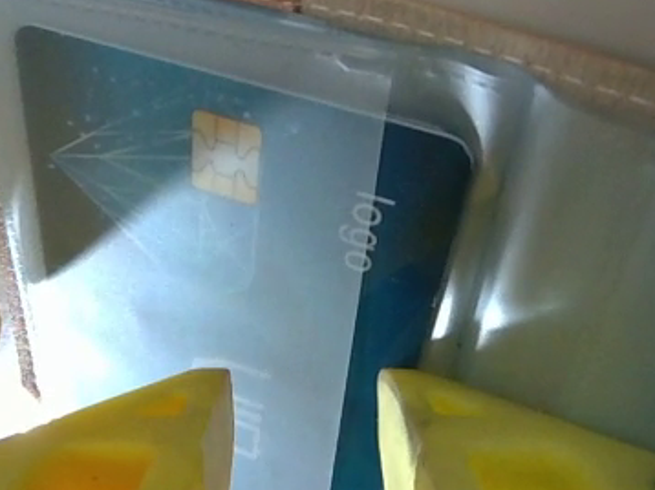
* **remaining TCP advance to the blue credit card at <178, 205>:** 0.8 centimeters.
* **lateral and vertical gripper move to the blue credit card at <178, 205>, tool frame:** 1.7 centimeters left; 2.6 centimeters up.
